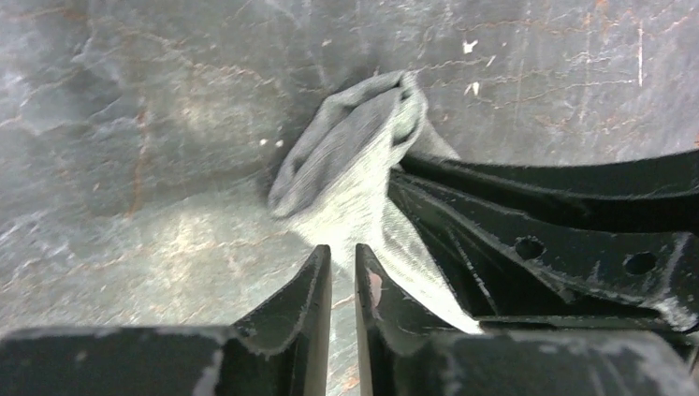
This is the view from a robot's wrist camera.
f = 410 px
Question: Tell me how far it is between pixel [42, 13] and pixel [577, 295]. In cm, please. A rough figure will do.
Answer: 17cm

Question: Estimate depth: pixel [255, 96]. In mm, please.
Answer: 155mm

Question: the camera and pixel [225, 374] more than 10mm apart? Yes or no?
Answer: yes

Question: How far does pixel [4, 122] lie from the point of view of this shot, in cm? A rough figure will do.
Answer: 11cm

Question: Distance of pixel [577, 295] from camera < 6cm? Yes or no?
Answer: no

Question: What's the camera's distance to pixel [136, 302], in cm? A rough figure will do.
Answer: 16cm

